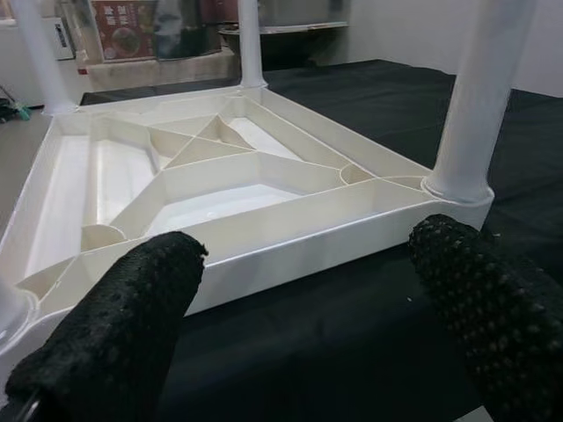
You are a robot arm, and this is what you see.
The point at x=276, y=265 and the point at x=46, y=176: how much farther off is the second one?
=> 16.2 cm.
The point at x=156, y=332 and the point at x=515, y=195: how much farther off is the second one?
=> 28.1 cm.
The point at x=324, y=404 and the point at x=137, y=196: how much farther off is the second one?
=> 10.8 cm.
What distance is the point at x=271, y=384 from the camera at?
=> 19.5 cm.
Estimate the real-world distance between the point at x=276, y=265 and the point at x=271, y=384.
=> 7.2 cm.
